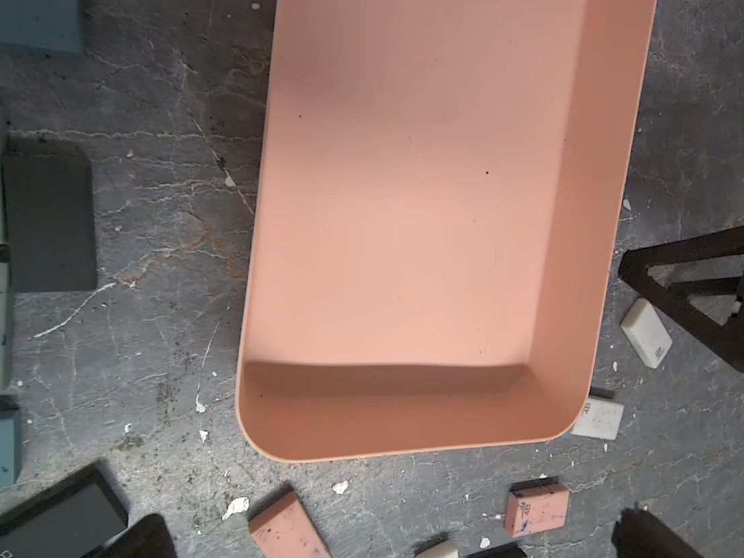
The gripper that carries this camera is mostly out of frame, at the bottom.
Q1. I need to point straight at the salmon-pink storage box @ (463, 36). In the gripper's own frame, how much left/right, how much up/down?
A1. 0.033 metres right and 0.090 metres up

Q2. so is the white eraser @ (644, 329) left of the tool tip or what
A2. nope

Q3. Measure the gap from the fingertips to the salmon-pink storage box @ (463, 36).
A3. 0.213 metres

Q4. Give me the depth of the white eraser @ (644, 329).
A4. 0.316 metres

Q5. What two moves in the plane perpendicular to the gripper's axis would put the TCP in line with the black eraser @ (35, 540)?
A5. 0.136 metres left and 0.069 metres down

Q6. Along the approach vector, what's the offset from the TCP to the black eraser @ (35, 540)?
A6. 0.050 metres

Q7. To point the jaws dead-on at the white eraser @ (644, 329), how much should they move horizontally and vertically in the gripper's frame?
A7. 0.173 metres right and 0.079 metres down

